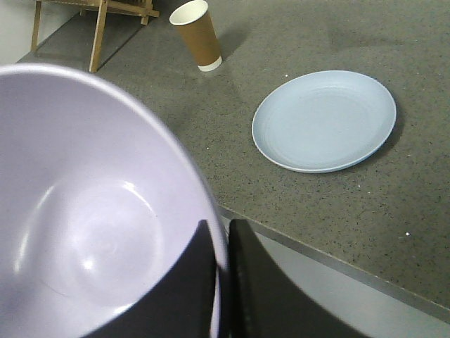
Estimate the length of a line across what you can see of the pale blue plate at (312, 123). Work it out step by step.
Physical size ≈ 21.9 cm
Endpoints: (253, 136), (395, 107)
Size in pixels = √((395 - 253)² + (136 - 107)²) = 145 px
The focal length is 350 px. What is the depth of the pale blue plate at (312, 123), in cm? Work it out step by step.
Distance = focal length × physical size / size in pixels = 350 × 21.9 / 145 = 52.9 cm
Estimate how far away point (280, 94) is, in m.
0.641
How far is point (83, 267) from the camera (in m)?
0.158
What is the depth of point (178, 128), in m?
0.712
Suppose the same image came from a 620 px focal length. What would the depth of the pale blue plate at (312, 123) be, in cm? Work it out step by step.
Distance = focal length × physical size / size in pixels = 620 × 21.9 / 145 = 93.6 cm
